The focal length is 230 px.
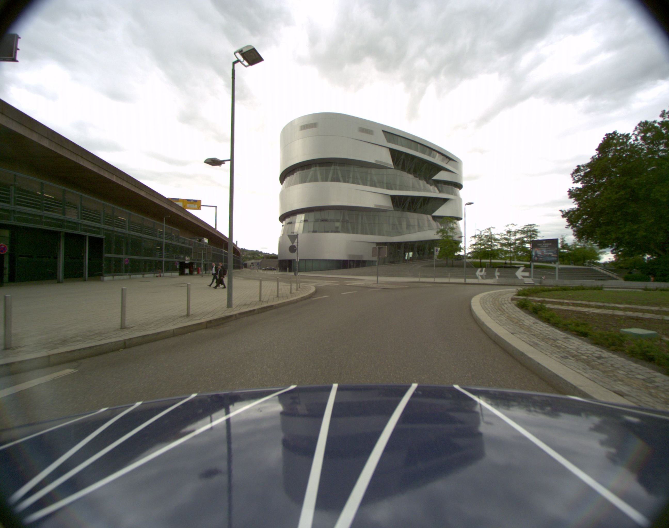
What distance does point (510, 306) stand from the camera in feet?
26.2

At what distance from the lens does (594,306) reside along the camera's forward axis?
7820 millimetres

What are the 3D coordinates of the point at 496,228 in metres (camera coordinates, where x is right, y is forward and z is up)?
(37.86, 55.24, 9.05)

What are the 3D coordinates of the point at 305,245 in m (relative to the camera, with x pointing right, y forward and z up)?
(-8.83, 69.59, 6.31)

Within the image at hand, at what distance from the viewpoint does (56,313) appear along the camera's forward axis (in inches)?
302

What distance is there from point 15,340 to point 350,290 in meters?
12.9

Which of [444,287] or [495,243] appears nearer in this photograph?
[444,287]

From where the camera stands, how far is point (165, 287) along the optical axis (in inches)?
719

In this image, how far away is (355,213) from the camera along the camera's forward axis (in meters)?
72.0

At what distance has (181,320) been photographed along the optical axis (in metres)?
6.72

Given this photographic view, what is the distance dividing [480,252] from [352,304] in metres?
56.7

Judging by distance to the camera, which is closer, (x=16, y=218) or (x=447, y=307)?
(x=447, y=307)

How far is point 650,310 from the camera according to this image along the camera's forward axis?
7.08 metres

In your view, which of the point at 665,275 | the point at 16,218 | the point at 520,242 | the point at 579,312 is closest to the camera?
the point at 579,312

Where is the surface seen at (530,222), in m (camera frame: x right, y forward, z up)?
(46.58, 56.12, 10.57)

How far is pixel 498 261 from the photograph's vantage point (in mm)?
68053

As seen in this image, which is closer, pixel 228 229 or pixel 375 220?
pixel 228 229

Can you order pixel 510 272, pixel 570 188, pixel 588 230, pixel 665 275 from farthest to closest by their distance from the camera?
pixel 510 272 > pixel 570 188 > pixel 588 230 > pixel 665 275

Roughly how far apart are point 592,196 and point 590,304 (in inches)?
1658

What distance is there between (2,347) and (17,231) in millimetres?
22537

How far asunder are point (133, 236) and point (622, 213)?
61716 millimetres

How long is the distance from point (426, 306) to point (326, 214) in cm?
6348

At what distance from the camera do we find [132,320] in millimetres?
6660
